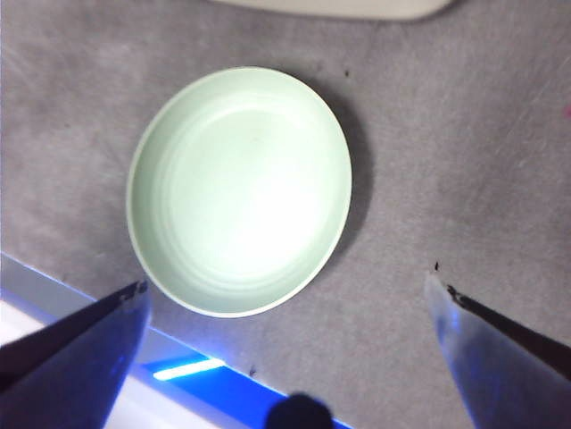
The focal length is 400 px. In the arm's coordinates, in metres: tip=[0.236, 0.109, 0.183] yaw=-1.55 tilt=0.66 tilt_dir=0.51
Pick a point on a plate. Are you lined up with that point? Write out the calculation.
Plate: at (238, 187)
Going straight down, the gripper lands at: (371, 293)
Gap right in the image ≈ -0.105 m
Gap up in the image ≈ 0.086 m
Image right, in the arm's axes = (cos(yaw), sin(yaw)) = (cos(-1.55), sin(-1.55)) = (0.021, -1.000)
Image up, in the arm's axes = (-sin(yaw), cos(yaw)) = (1.000, 0.021)
Move = gap right × image right + gap up × image up = -0.105 × (0.021, -1.000) + 0.086 × (1.000, 0.021) = (0.084, 0.107) m
New position = tip + move = (0.236, 0.109) + (0.084, 0.107) = (0.320, 0.216) m
Distance to move = √(0.084² + 0.107²) = 0.136 m
Lined up (within 0.02 m)? 0.136 ≥ 0.02, so no
